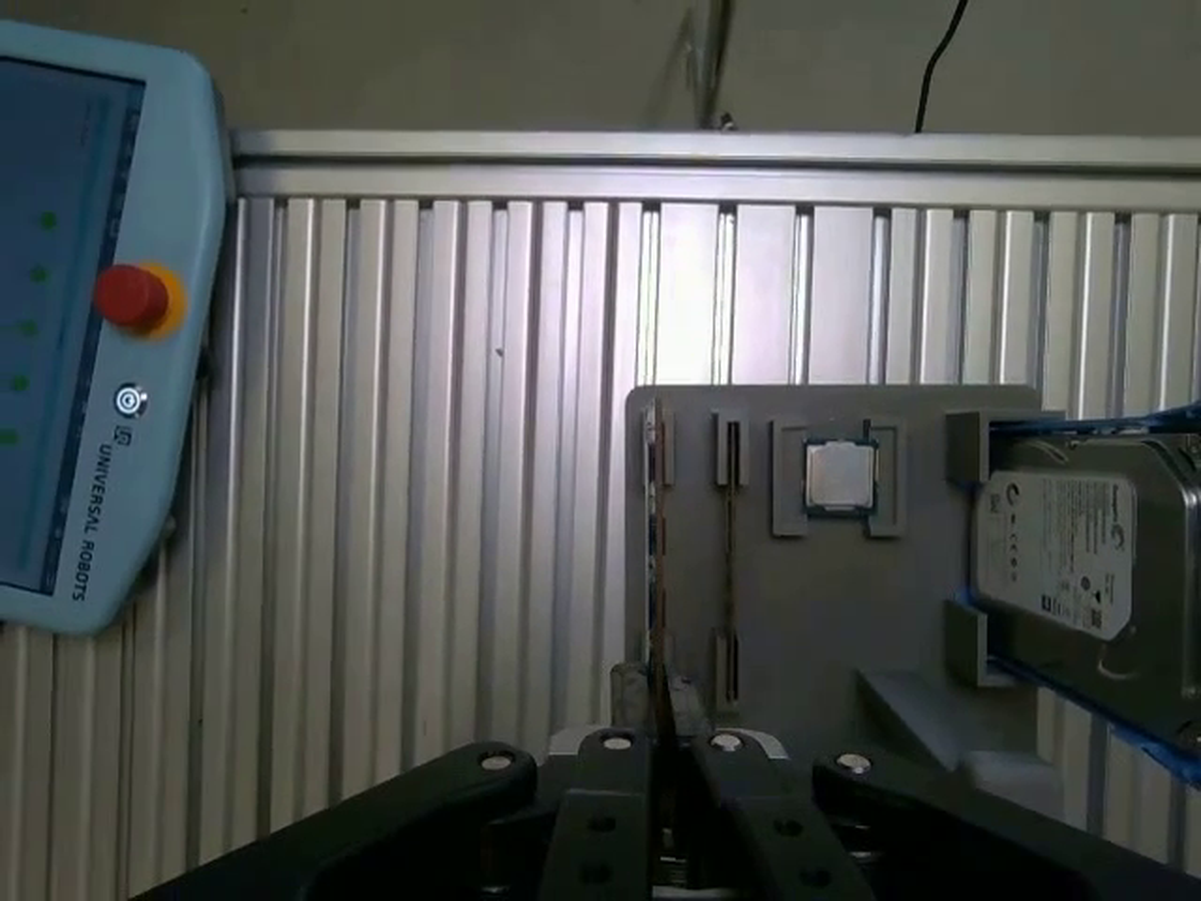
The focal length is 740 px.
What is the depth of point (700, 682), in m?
0.37
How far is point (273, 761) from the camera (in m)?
0.40
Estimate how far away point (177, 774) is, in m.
0.40
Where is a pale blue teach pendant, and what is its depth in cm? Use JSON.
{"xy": [76, 321], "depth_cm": 36.4}
